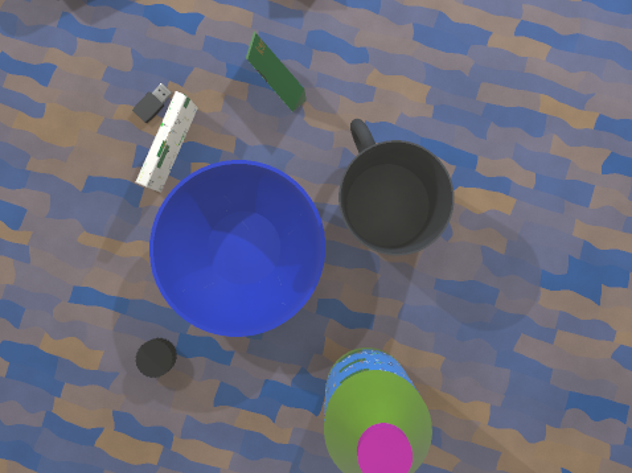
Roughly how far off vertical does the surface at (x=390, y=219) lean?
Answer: 90°
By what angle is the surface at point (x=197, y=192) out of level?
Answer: 56°
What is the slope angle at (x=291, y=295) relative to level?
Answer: 56°
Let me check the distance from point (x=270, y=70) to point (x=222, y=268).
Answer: 167mm
